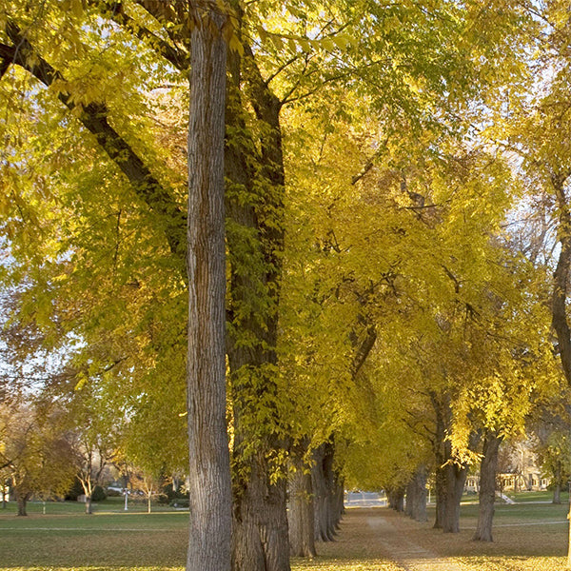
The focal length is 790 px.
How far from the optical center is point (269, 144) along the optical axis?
12.3 meters

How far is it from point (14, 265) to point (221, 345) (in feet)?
18.6

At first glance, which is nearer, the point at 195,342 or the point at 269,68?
the point at 195,342

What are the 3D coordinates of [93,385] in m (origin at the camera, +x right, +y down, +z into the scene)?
(-4.44, 2.32, 18.30)

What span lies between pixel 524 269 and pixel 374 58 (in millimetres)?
7342

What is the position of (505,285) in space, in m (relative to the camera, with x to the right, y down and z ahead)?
(5.08, -0.01, 18.22)

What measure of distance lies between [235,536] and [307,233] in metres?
4.93

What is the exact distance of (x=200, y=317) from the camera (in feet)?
25.3

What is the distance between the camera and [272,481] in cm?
1112

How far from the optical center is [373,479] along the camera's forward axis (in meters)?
47.8

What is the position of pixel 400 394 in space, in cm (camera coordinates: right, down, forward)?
(368, 350, 2536)

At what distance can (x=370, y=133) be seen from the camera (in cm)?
1897

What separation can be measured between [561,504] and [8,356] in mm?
64511

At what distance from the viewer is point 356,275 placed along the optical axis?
17078 mm

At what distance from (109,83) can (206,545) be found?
469 centimetres

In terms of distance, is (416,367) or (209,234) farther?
(416,367)

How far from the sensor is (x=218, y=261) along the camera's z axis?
7879 mm

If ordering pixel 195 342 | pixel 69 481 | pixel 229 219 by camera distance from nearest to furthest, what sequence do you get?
pixel 195 342, pixel 229 219, pixel 69 481

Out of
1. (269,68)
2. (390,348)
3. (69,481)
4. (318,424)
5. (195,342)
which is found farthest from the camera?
(69,481)

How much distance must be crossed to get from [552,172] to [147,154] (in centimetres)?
727

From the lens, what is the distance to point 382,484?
64.7m

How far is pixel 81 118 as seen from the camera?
10.5 meters

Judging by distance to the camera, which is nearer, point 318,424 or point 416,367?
point 318,424
